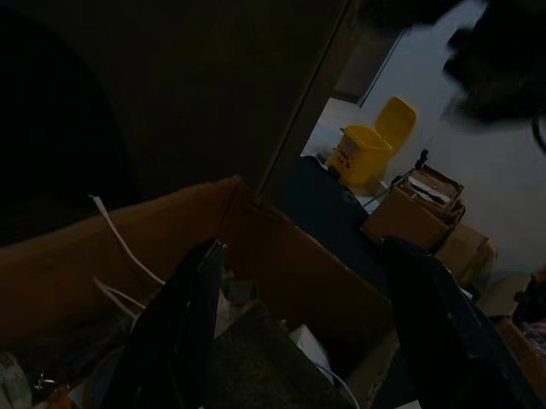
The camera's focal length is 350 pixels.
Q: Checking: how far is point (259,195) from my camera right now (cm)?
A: 55.6cm
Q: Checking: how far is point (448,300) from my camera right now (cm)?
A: 7.4cm
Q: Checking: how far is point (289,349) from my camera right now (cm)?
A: 31.8cm
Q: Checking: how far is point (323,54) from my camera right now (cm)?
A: 58.3cm
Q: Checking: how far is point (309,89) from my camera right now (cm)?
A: 62.0cm
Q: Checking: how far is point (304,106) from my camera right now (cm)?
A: 64.1cm
